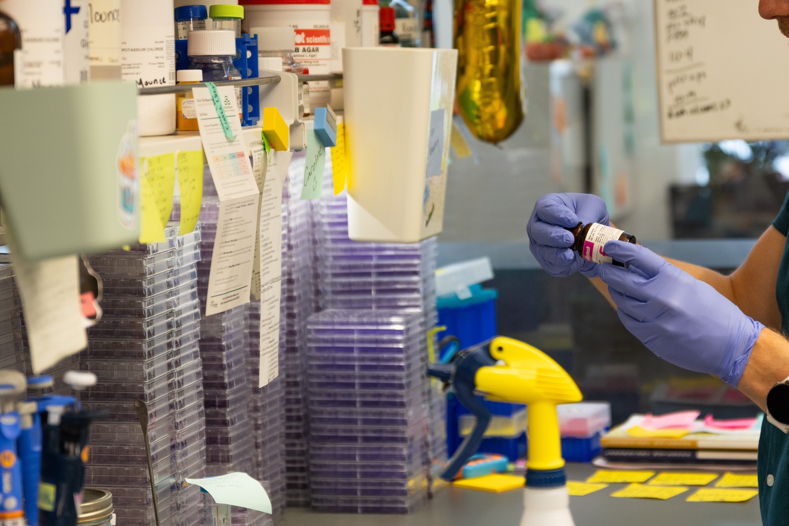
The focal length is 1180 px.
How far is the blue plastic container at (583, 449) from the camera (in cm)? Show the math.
Endpoints: (560, 446), (601, 446)
Physical size: about 7.7 cm
Apparent size = 601 - 560 = 41 px
Depth = focal length * physical size / apparent size = 1180 * 7.7 / 41 = 221.6 cm
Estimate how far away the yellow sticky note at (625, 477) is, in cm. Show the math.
Endpoints: (589, 476), (653, 476)
Physical size: about 11.4 cm
Apparent size = 653 - 589 = 64 px
Depth = focal length * physical size / apparent size = 1180 * 11.4 / 64 = 210.2 cm
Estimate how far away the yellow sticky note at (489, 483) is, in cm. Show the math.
Endpoints: (452, 484), (525, 478)
Physical size: about 12.8 cm
Apparent size = sqrt((525 - 452)^2 + (484 - 478)^2) = 73 px
Depth = focal length * physical size / apparent size = 1180 * 12.8 / 73 = 206.9 cm
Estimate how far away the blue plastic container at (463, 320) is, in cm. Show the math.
Endpoints: (470, 286), (470, 346)
Physical size: about 11.4 cm
Apparent size = 346 - 286 = 60 px
Depth = focal length * physical size / apparent size = 1180 * 11.4 / 60 = 224.2 cm
